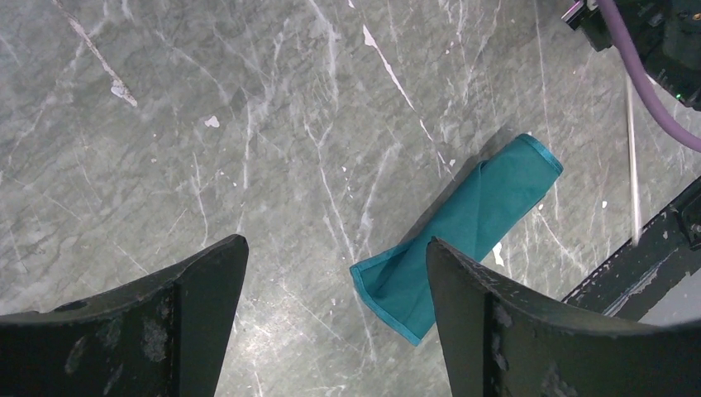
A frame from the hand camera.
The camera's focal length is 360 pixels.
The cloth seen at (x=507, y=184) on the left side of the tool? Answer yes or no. no
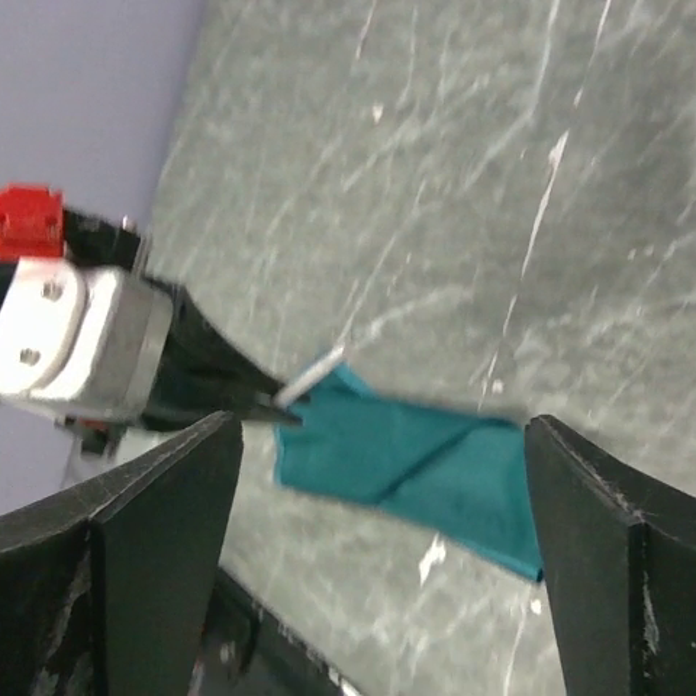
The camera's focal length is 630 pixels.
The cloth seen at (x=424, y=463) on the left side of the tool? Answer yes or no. no
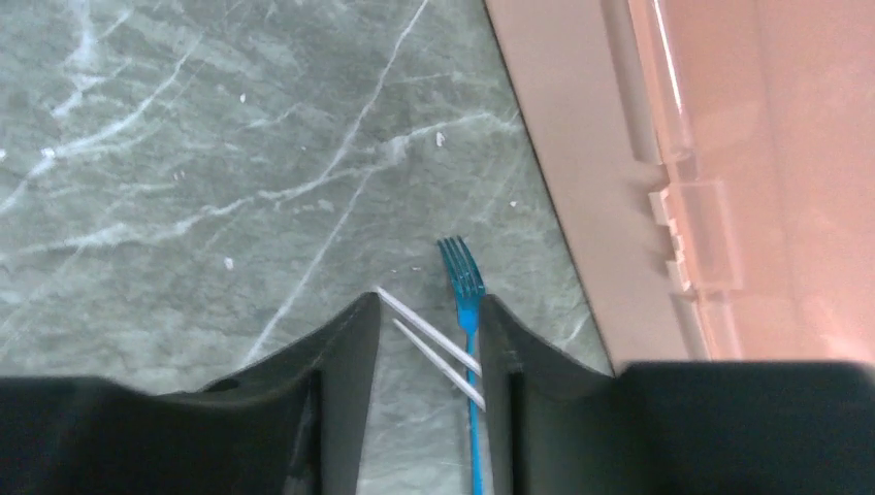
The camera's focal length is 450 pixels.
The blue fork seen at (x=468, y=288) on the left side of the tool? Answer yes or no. no
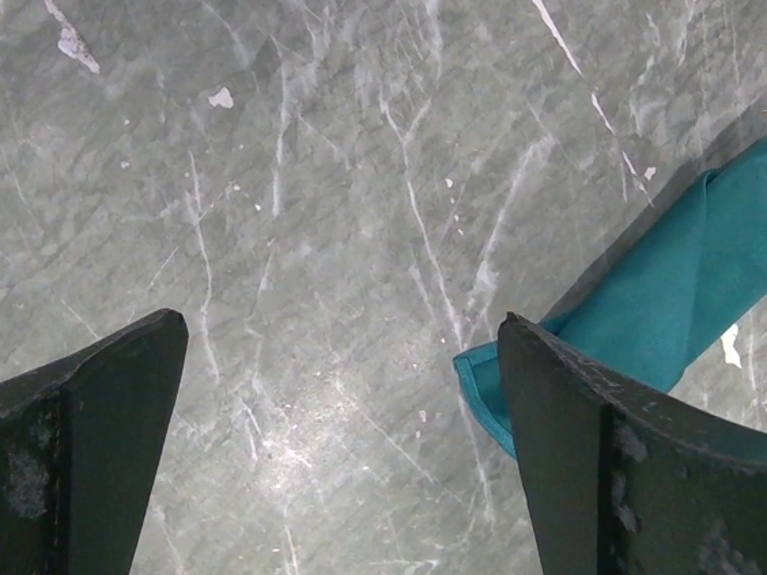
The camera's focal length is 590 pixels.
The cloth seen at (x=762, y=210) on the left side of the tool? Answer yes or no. no
